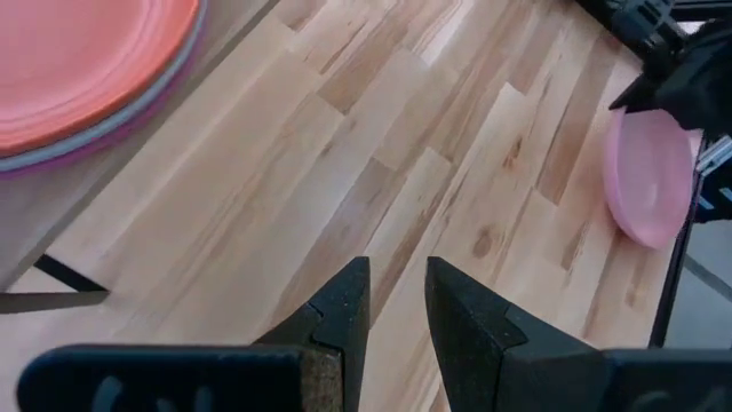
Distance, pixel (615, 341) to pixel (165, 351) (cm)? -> Roughly 52.5 centimeters.
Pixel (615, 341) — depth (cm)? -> Roughly 43.3 centimeters.
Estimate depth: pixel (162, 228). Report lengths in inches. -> Roughly 12.2 inches.
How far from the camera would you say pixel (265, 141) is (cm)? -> Roughly 35.2 centimeters.
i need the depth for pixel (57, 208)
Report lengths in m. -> Roughly 0.164 meters.
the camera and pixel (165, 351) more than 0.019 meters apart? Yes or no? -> Yes.
